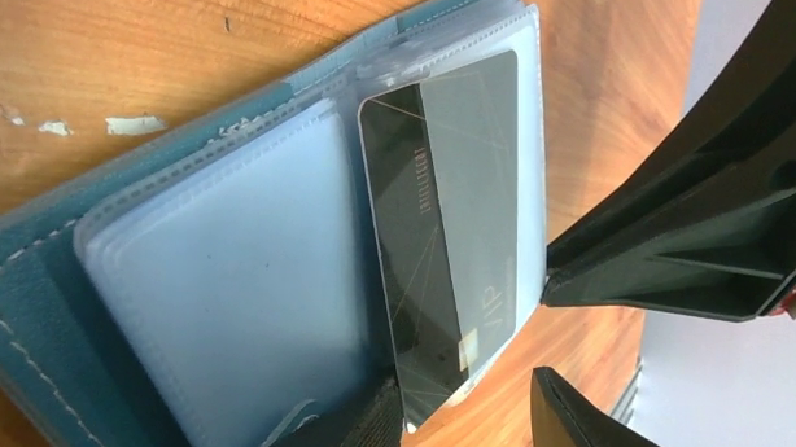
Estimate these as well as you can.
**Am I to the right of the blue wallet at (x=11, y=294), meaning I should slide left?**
yep

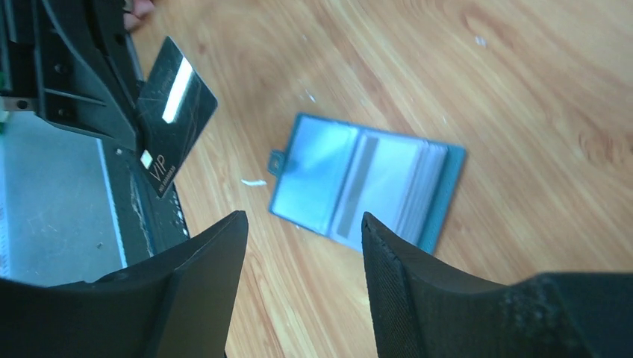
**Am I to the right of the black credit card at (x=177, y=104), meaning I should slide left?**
yep

